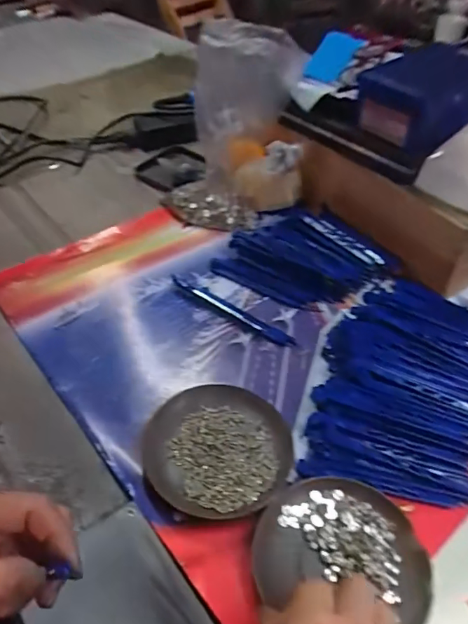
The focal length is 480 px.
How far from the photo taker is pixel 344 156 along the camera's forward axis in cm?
55.4

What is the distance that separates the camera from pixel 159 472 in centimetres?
37.2

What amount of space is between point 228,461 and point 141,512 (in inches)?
2.96

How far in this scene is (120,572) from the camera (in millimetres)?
318

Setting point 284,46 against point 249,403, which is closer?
point 249,403

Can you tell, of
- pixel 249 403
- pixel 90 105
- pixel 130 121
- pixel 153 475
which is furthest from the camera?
pixel 90 105

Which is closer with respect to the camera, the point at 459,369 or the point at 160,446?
the point at 160,446

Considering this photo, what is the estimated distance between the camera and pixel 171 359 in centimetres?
46.6

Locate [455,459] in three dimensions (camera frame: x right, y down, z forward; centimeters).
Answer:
(17.7, 11.8, 38.3)

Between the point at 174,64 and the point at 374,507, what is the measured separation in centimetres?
100.5

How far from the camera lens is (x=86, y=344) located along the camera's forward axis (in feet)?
1.54

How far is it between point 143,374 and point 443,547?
0.28 metres

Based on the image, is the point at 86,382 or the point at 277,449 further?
the point at 86,382

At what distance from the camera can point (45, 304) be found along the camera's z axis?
50.4 cm

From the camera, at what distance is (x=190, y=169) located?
69.6cm

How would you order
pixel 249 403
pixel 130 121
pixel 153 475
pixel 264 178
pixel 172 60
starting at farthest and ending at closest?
pixel 172 60 > pixel 130 121 > pixel 264 178 > pixel 249 403 > pixel 153 475

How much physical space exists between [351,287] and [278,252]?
9.4 cm

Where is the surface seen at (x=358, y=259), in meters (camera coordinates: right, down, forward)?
(0.143, -0.060, 0.549)

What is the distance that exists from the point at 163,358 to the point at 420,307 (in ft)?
0.87

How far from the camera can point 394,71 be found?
1.657 ft

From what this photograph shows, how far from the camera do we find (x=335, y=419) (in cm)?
39.9

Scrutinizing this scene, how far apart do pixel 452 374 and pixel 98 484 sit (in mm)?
317

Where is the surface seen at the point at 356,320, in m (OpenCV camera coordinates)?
(0.122, 0.009, 0.478)
